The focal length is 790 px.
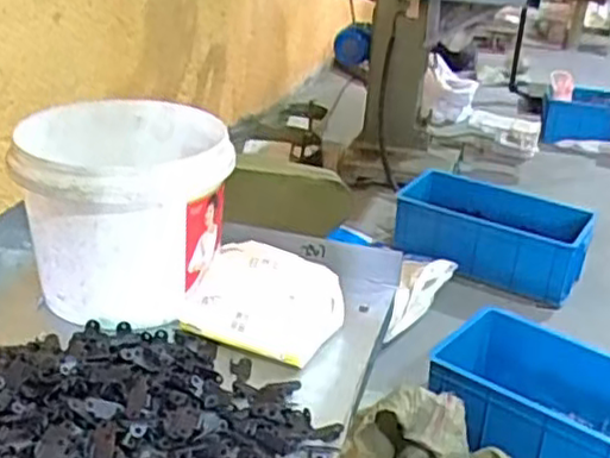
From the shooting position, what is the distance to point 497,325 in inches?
73.92

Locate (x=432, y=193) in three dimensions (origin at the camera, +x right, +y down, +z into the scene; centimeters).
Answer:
(44.2, -12.4, 271.6)

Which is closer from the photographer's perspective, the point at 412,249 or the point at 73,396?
the point at 73,396

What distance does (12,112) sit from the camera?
6.416 ft

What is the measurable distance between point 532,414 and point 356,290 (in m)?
1.018

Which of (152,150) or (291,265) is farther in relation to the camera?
(152,150)

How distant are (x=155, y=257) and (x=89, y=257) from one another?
0.053 m

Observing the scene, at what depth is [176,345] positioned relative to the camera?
2.188 feet

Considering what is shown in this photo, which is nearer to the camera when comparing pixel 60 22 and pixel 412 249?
pixel 60 22

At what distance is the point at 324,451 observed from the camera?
0.559 metres

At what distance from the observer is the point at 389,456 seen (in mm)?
1514

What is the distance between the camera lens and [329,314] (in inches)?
27.10

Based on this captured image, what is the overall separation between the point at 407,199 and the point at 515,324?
0.770m

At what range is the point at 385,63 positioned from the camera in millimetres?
2841

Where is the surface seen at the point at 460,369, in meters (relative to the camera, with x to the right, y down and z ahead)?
(0.349, 0.314, 1.744)

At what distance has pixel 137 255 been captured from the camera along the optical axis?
0.663 meters

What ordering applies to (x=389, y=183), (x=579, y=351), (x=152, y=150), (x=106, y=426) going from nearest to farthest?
(x=106, y=426), (x=152, y=150), (x=579, y=351), (x=389, y=183)

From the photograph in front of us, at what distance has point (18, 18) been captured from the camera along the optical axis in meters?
1.979

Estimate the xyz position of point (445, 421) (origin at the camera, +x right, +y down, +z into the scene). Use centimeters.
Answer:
(26.8, 36.8, 149.2)

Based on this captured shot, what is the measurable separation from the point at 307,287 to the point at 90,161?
0.267 metres

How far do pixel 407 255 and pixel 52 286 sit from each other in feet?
5.799

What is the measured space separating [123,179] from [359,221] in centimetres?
211.6

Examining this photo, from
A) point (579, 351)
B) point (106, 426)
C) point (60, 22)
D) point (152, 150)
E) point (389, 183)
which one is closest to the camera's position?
point (106, 426)
